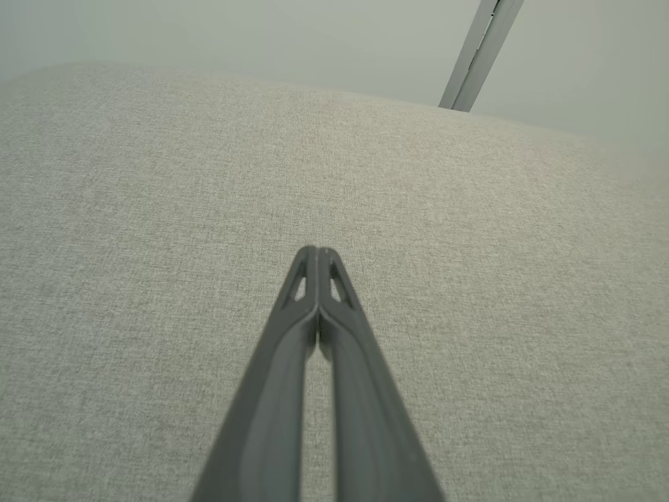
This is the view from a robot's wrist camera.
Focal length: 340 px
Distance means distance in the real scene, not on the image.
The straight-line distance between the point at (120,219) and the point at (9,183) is 8.5 cm.
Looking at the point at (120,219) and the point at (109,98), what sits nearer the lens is the point at (120,219).
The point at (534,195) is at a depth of 28.6 cm.
